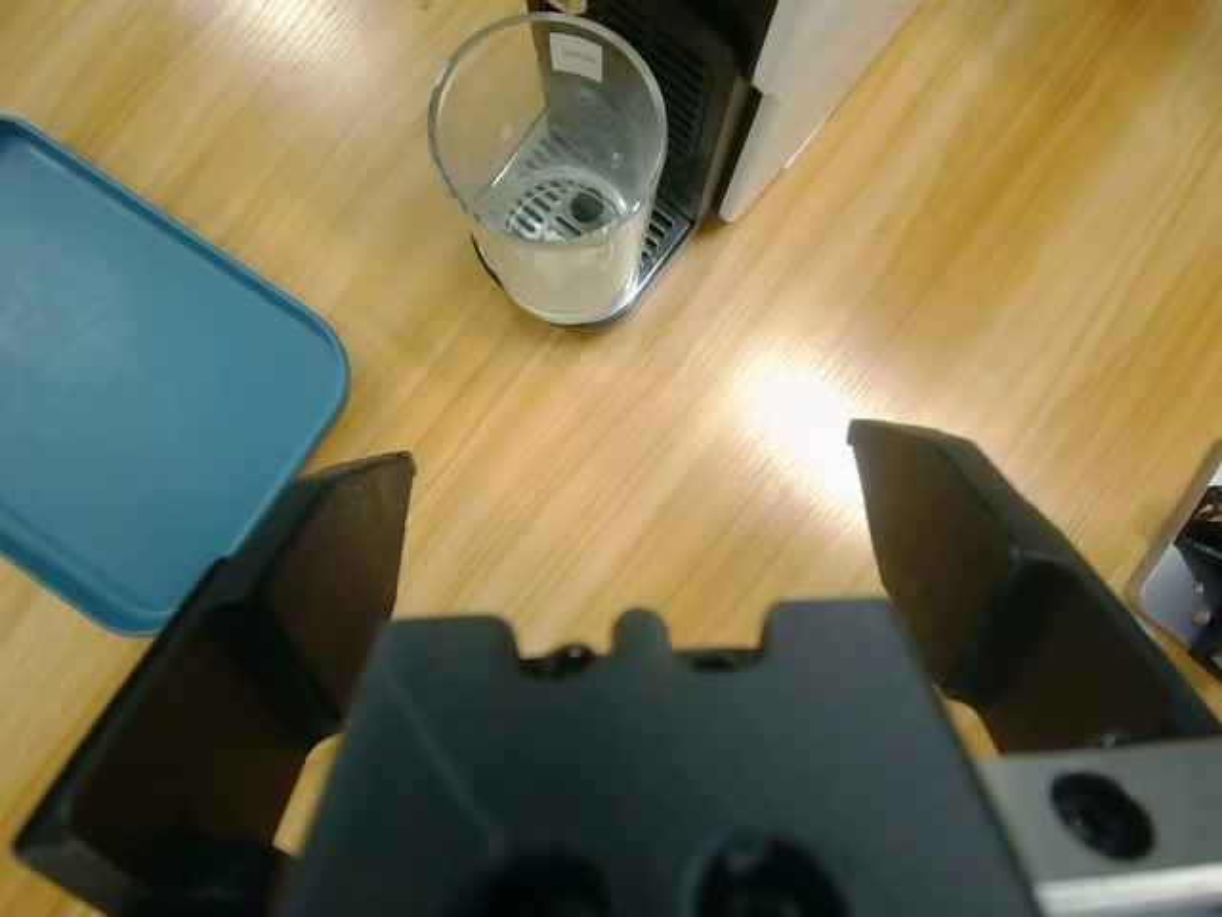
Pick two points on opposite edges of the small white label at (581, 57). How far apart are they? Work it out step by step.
Actual span ~ 1.7 cm
Endpoints: (551, 48), (602, 63)
Span in the image = sqrt((602 - 551)**2 + (63 - 48)**2) = 53 px
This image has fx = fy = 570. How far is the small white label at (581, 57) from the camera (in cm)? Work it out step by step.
Depth = focal length * actual span / span in the image = 570 * 1.7 / 53 = 18.3 cm
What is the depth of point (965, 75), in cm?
29.2
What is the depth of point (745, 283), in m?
0.283
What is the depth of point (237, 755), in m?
0.072
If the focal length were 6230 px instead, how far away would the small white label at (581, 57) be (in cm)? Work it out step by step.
Depth = focal length * actual span / span in the image = 6230 * 1.7 / 53 = 199.8 cm
